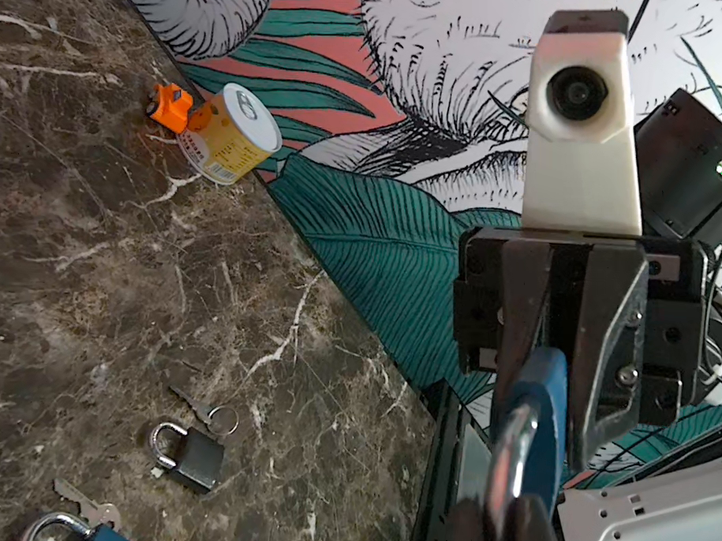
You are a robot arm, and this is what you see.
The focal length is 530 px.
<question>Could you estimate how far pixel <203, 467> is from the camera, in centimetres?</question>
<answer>40.0</answer>
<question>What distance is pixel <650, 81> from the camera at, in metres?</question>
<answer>0.562</answer>
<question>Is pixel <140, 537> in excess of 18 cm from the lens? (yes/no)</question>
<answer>yes</answer>
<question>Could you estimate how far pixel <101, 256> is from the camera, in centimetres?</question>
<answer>43.9</answer>
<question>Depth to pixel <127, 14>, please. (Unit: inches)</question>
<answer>24.1</answer>
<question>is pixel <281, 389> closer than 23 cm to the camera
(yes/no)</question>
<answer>no</answer>
